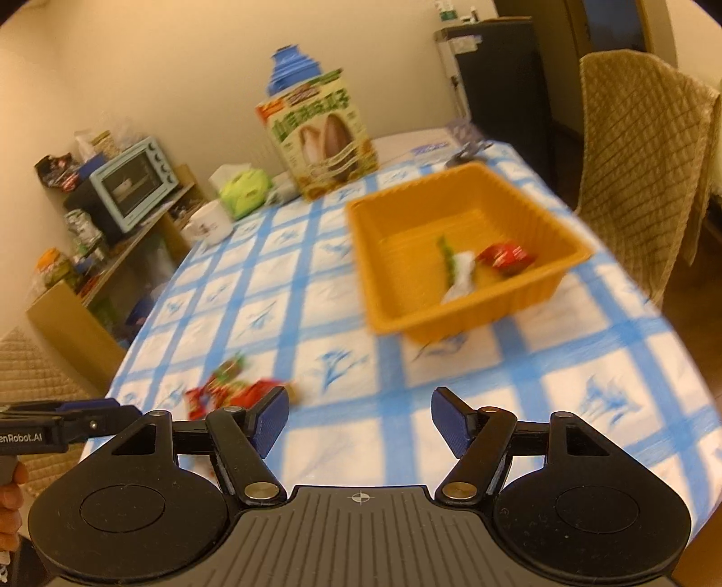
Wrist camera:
Prompt: how far is it pixel (629, 286) to pixel (511, 376)
Measure in inches. A rough figure will do. Answer in JSON.
Response: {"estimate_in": 7}

Prompt: Along the camera's optical axis, how much farther is pixel (329, 155) than pixel (388, 419), in inches? A rough figure will do. Answer in JSON.
Response: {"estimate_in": 15}

Prompt: What's the depth to pixel (493, 354), in inches? A rough figure will do. Answer in JSON.
Response: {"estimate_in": 12}

Prompt: Pixel (358, 228) — depth, in inches? A rough figure will do. Answer in JSON.
Response: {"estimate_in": 16}

Prompt: Is the separation between pixel (511, 376) and the camera under 6 in? Answer in JSON.
Response: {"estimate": false}

Prompt: How far is pixel (358, 228) located from pixel (493, 354), in inches? A rough figure will do. Answer in JSON.
Response: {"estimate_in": 9}

Prompt: Camera-to-pixel (629, 286) range, in inches? A rough figure will do. Answer in JSON.
Response: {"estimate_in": 11}

